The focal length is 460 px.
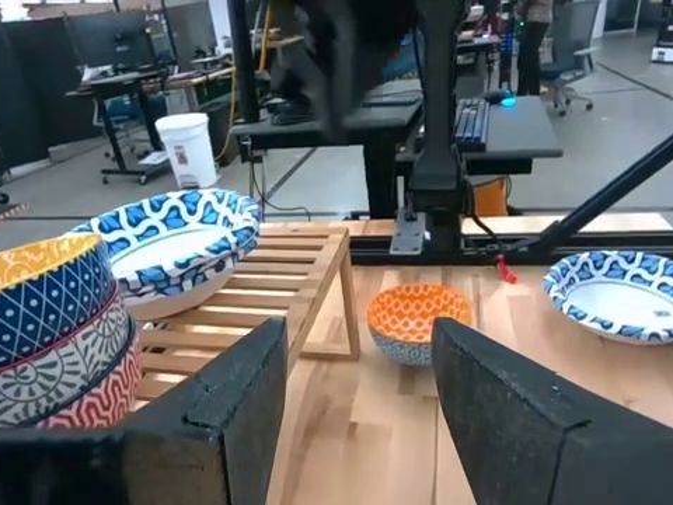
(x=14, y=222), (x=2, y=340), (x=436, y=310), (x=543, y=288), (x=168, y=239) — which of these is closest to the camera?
(x=2, y=340)

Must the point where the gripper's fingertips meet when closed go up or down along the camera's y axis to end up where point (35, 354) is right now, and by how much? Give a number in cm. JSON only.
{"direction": "down", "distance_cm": 2.5}

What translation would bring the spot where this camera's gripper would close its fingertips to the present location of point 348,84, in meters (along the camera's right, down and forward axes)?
(0.001, -0.122, 0.168)

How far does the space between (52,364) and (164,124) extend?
3.928 meters

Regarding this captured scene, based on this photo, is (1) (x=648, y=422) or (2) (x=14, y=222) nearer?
(1) (x=648, y=422)

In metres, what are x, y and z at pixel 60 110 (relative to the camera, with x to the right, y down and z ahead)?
(-3.016, -1.558, 4.833)

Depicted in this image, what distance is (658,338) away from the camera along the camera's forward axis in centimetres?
48.1

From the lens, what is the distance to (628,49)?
5.807 metres

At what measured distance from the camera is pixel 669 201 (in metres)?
2.763

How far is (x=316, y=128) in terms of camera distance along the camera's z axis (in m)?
1.144

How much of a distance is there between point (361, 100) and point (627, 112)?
5212mm

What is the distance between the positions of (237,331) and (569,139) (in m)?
4.296

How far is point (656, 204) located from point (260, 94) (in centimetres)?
258.9

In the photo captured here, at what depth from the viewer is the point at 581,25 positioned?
16.367 ft

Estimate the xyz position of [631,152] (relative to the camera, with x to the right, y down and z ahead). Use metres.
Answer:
(2.241, -0.762, 3.520)

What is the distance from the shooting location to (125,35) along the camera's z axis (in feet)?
14.328

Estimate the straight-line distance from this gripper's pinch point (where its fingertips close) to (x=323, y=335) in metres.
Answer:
0.498

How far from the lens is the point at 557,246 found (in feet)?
2.312

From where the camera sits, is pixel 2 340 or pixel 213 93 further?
pixel 213 93

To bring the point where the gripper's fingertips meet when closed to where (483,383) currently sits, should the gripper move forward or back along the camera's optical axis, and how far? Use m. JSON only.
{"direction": "back", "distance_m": 0.030}

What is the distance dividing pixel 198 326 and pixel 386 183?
0.862 metres

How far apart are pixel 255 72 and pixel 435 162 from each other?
0.758m

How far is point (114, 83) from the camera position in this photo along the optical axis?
4188mm

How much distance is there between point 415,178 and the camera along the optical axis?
0.660m

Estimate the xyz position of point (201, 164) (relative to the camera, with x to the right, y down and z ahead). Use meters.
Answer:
(-1.172, -0.756, 3.887)

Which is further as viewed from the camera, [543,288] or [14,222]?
[14,222]

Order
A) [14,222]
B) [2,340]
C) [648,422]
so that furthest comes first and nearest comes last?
[14,222] > [2,340] > [648,422]
